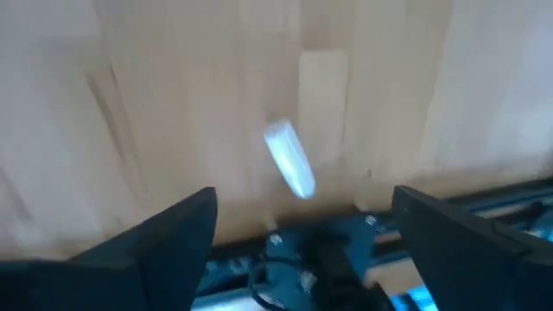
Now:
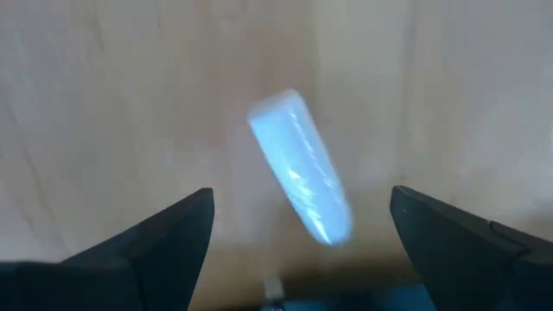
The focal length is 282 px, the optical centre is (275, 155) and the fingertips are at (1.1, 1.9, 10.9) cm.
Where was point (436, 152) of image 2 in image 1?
[362, 146]
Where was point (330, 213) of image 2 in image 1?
[304, 183]
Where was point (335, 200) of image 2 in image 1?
[307, 176]
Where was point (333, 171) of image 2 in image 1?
[307, 159]
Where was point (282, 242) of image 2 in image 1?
[276, 197]
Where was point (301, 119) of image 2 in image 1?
[292, 135]
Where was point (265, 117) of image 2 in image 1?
[273, 137]
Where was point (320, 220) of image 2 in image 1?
[299, 187]
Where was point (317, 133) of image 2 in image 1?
[299, 142]
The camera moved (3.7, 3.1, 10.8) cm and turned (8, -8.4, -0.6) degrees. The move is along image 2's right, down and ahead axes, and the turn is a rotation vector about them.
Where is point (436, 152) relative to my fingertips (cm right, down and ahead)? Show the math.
Match in image 1: (362, 146)
Lens distortion: small
Without the rotation = (362, 146) rotated by (-8, 8.4, 0.6) degrees = (410, 187)
Parallax in y = 187 - 152 = 35 px
Pixels from centre = 187 - 155 = 32 px
Depth = (focal length * move down - pixels from centre * move ahead) / parallax = (282 * 3.1 - 32 * 10.8) / 35 = (874.2 - 345.6) / 35 = 528.6 / 35 = 15.1 cm
Right of the camera = (x - centre x) * depth / focal length = (436 - 275) * 15.1 / 282 = 8.6 cm
Down from the camera = (y - centre y) * depth / focal length = (152 - 155) * 15.1 / 282 = -0.2 cm
Offset = (right, down, depth) - fingertips = (8.6, -0.2, 15.1) - (1.1, 1.9, 10.9) = (7.5, -2.1, 4.2) cm
Between the fingers? no
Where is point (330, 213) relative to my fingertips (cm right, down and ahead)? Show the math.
Match in image 1: (304, 183)
Lens distortion: small, but the shift is too small to rely on once the turn is undone
Depth by eye ≈ 14.0 cm
Right of the camera = (x - centre x) * depth / focal length = (330 - 275) * 14.0 / 282 = 2.7 cm
Down from the camera = (y - centre y) * depth / focal length = (213 - 155) * 14.0 / 282 = 2.9 cm
Offset = (right, down, depth) - fingertips = (2.7, 2.9, 14.0) - (1.1, 1.9, 10.9) = (1.6, 1.0, 3.1) cm
Between the fingers? no
